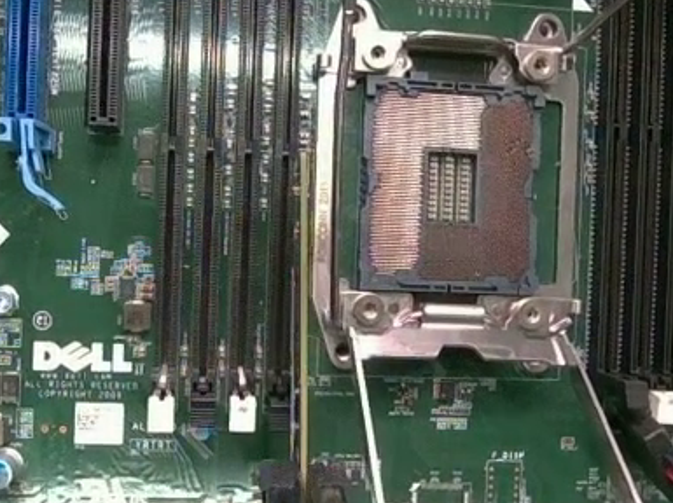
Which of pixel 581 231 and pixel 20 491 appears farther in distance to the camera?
pixel 581 231

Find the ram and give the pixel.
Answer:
[303, 355]

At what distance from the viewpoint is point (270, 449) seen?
7.44 inches

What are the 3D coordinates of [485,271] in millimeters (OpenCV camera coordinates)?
(41, 6, 199)

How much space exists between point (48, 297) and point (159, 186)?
0.140 feet

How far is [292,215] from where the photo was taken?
0.19 m

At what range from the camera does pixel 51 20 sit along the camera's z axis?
18.0cm

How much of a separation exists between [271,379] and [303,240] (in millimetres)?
39

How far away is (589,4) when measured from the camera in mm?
209

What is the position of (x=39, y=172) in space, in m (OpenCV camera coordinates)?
(-0.075, -0.020, 0.168)

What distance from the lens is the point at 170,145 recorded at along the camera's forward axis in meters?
0.18

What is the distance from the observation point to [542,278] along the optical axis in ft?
0.67

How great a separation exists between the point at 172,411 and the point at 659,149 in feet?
0.52

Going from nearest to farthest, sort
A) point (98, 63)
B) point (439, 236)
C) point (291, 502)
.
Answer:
point (291, 502) < point (98, 63) < point (439, 236)

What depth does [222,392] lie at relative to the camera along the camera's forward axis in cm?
18.0

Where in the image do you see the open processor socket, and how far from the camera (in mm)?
(448,189), 199 mm

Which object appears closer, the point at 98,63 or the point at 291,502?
the point at 291,502

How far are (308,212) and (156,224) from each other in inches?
1.64

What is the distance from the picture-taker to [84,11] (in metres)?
0.18
